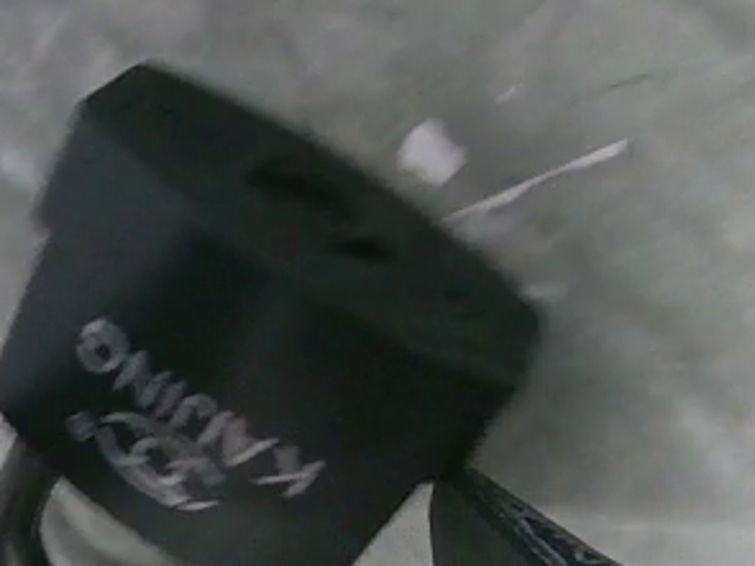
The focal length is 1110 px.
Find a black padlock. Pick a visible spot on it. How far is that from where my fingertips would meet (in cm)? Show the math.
Where the fingertips would meet: pixel (169, 488), depth: about 14.9 cm
Black padlock: pixel (267, 357), depth: about 12.2 cm
Forward = object depth - fingertip depth = 12.2 - 14.9 = -2.7 cm
Right of the fingertips: about 1.2 cm
Down from the fingertips: about -1.8 cm
Straight-line distance = sqrt(forward^2 + right^2 + down^2) = sqrt((-2.7)^2 + 1.2^2 + (-1.8)^2) = 3.5 cm
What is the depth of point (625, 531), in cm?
14.7
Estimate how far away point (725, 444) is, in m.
0.137
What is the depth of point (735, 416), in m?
0.134
